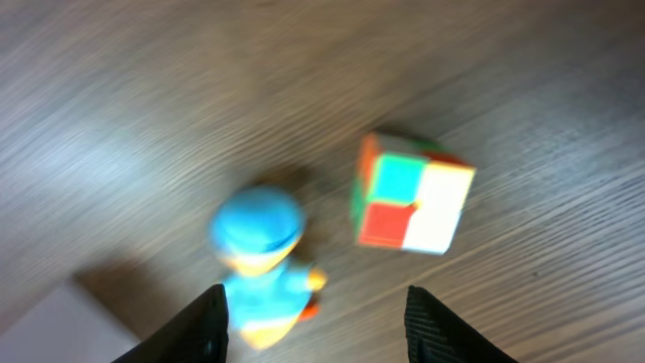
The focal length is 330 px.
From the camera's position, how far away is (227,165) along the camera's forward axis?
8.52 inches

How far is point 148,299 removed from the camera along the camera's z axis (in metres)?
0.259

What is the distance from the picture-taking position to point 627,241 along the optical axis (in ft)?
0.765

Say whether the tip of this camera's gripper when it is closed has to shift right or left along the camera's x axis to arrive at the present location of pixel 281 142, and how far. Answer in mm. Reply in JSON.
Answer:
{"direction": "left", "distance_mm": 24}

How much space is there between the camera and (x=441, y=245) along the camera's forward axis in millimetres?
178

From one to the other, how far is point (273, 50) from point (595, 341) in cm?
33.9

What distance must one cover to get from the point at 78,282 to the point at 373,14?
288 mm

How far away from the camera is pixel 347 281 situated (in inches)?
9.81

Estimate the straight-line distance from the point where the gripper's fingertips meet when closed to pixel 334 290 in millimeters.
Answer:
166

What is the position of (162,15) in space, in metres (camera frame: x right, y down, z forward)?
(-0.089, -0.093, 0.184)

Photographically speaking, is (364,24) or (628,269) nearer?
(364,24)

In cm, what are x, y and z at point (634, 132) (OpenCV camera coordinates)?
(19.9, -3.0, 20.4)

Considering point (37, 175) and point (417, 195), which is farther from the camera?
point (37, 175)

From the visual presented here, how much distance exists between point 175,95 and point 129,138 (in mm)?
44

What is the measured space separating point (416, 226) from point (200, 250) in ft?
0.517

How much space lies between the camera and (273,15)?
0.601ft

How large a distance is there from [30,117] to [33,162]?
3.1 centimetres

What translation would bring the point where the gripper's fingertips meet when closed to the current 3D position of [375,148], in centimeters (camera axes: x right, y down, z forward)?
(3.0, -5.2, 8.0)

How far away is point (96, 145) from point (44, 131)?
1.29 inches

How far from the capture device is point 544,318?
10.25 inches

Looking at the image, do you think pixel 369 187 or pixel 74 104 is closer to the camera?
pixel 369 187

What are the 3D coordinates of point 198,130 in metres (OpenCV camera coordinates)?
(-0.077, -0.032, 0.208)

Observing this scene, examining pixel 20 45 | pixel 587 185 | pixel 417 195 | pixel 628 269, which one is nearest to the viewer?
pixel 417 195

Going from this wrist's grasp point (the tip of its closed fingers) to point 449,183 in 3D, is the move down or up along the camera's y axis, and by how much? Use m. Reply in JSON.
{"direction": "up", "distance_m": 0.033}

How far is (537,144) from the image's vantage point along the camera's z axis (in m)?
0.208

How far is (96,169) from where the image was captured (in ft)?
0.718

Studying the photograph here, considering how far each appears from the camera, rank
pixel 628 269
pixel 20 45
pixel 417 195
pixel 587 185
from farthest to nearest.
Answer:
pixel 628 269, pixel 587 185, pixel 20 45, pixel 417 195
